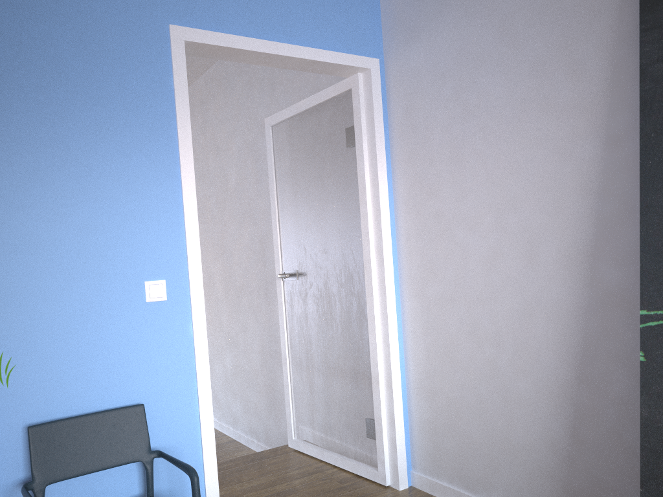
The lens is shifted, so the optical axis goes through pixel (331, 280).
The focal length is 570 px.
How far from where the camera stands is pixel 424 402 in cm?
277

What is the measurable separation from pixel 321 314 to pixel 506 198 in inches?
52.7

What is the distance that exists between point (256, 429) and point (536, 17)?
11.4 feet

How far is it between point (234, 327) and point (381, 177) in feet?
7.68

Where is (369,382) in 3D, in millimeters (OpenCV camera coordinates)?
(195, 528, 2947)

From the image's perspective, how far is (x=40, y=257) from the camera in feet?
6.58

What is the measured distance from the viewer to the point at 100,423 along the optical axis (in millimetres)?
2051

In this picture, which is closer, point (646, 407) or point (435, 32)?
point (646, 407)

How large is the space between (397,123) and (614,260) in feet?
4.19

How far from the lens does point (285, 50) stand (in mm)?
2527

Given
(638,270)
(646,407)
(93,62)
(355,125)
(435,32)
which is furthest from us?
(355,125)

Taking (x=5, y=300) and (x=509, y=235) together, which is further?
(x=509, y=235)

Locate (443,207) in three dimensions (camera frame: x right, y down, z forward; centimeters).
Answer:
(50, -32, 256)

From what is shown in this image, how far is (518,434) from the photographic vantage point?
2296 mm

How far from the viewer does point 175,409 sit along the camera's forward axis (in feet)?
7.40

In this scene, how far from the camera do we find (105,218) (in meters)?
2.12

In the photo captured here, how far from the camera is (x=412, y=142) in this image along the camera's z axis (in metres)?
2.70

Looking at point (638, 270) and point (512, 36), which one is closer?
point (638, 270)

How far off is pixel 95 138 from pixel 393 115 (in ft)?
4.57

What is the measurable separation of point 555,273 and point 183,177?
147 cm

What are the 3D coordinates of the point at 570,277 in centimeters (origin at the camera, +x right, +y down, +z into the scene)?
(85, -1, 205)

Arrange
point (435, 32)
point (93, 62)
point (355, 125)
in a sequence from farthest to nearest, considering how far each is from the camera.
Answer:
1. point (355, 125)
2. point (435, 32)
3. point (93, 62)

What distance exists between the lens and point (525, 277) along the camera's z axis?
2.21 m
